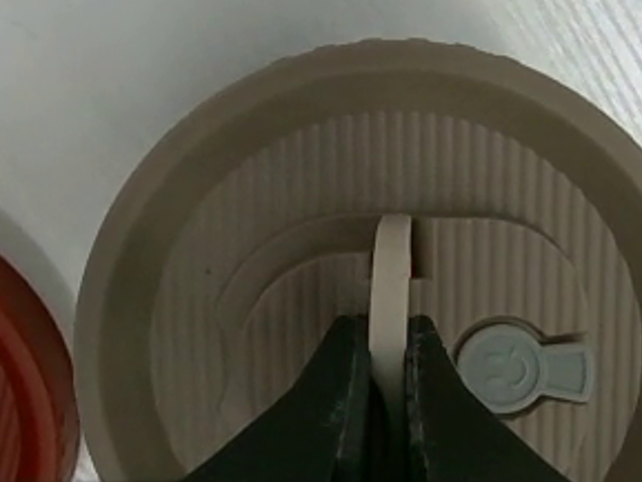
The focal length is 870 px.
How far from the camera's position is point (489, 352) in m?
0.15

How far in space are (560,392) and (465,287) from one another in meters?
0.03

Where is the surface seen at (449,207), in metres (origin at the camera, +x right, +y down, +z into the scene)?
(0.022, -0.006, 0.150)

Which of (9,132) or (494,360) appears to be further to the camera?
(9,132)

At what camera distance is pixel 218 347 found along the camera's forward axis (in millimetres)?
156

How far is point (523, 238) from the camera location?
147 millimetres

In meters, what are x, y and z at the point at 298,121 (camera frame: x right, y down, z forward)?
(-0.004, -0.021, 0.150)

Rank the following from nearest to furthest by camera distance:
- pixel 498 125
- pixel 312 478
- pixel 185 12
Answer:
pixel 312 478, pixel 498 125, pixel 185 12

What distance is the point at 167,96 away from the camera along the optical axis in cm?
21.7

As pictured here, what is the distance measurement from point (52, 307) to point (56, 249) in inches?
0.59

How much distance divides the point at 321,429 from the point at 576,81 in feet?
0.51

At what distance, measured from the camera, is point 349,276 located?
14.9 centimetres

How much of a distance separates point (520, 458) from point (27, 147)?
0.551ft

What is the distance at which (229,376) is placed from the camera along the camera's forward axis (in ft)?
0.51

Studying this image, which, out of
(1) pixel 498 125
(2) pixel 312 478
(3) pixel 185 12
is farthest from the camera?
(3) pixel 185 12

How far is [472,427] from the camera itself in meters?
0.09

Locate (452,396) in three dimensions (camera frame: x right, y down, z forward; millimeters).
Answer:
(16, 19, 104)

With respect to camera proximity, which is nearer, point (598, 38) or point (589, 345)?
point (589, 345)

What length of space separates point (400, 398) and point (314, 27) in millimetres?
133

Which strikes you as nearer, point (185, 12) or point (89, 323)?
point (89, 323)

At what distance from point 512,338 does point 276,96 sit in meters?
0.06

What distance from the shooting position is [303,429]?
0.310 ft

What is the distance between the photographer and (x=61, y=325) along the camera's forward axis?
8.91 inches
